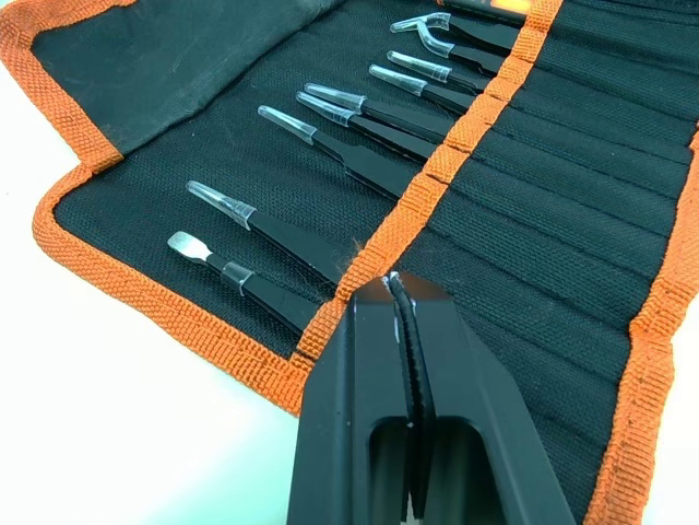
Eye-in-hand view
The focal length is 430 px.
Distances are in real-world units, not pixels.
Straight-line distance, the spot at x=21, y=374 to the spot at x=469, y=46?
around 0.179m
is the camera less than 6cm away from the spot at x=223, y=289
no
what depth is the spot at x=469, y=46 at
around 0.167m
